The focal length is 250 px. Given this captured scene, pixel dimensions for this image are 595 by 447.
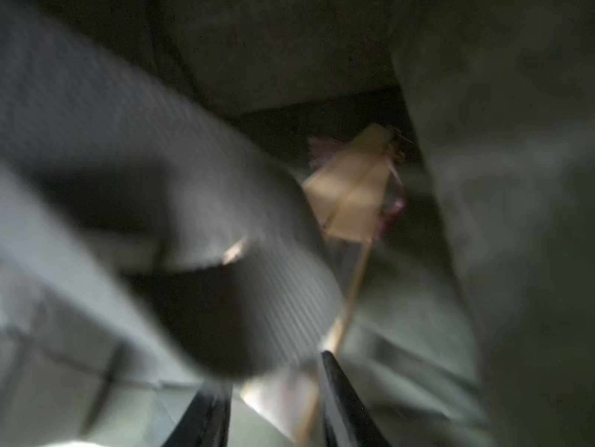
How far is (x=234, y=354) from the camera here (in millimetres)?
75

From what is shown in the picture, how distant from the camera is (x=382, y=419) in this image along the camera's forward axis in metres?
0.122

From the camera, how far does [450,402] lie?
125mm

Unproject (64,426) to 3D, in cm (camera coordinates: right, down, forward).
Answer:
(-11.2, 9.1, 11.0)

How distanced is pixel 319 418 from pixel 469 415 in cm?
6.7

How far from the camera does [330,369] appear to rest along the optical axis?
8.4cm

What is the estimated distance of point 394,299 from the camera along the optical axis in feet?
0.509

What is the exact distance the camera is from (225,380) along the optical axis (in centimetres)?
7.1

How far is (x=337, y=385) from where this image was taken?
0.252 ft

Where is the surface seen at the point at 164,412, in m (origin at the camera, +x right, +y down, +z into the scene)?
(-0.074, 0.098, 0.133)

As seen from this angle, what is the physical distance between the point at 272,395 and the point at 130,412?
0.082m

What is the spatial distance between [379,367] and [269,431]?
0.210 ft

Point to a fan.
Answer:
(352, 193)

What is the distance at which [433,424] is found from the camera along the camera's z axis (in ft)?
0.394

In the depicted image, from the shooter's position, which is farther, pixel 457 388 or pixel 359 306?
pixel 359 306

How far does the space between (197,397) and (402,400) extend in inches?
4.05

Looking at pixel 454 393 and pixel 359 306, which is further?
pixel 359 306
